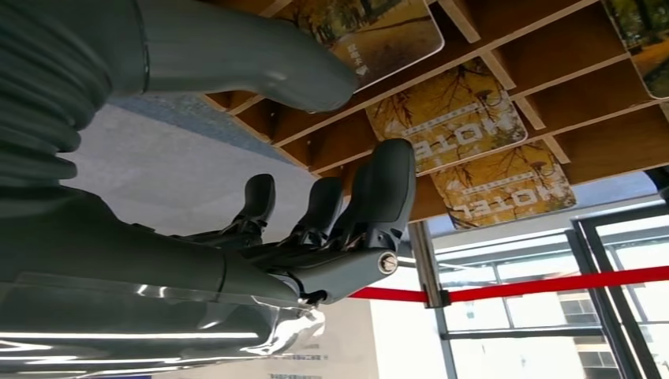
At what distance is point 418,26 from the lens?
11.7 cm

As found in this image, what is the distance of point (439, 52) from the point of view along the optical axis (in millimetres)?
131

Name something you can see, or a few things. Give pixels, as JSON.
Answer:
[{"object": "yellow autumn-print cards", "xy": [446, 118]}]

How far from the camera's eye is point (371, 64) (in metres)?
0.130
